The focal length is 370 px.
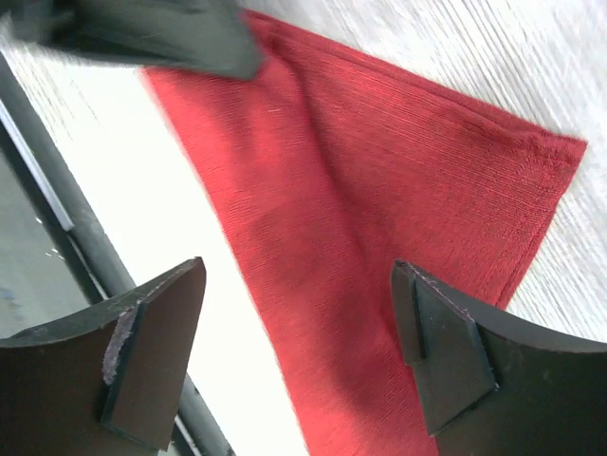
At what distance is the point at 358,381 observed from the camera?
158mm

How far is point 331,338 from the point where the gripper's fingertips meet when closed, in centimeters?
3.4

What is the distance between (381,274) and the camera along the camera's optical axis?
0.186 meters

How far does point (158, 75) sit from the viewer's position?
0.160 m

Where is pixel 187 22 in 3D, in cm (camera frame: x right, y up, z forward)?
(-4.3, 7.5, 13.5)

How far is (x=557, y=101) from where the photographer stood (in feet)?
0.504

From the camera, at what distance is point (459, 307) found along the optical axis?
96mm

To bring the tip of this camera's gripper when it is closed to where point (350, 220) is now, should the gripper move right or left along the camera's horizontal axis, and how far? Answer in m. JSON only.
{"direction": "right", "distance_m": 0.025}

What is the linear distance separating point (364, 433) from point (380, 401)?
0.015 metres

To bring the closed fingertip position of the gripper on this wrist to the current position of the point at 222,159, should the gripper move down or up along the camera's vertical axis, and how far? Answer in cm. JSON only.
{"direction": "up", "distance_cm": 4.8}

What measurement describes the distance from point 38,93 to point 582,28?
285 mm

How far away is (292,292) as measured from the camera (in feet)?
0.529

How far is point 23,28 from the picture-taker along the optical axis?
10.9 centimetres

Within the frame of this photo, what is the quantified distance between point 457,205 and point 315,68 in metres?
0.093

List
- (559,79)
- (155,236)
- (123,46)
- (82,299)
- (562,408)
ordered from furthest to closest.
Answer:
(82,299), (155,236), (559,79), (123,46), (562,408)

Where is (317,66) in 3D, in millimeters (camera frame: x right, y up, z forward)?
(6, 76, 175)

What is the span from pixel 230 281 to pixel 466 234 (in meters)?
0.126

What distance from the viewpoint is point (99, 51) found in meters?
0.125

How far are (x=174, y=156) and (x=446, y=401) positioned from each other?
0.582ft

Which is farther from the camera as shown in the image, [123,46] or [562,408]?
[123,46]

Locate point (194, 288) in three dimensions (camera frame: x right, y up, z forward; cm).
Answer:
(-4.1, -2.2, 13.7)

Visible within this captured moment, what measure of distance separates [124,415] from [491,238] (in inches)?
6.21

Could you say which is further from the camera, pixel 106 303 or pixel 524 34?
pixel 524 34

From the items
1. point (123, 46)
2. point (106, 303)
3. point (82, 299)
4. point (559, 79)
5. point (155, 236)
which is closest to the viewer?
point (106, 303)

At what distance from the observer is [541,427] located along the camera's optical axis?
0.062 metres

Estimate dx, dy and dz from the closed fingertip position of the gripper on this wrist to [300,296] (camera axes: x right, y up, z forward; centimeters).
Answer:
(0.1, -1.2, 1.2)
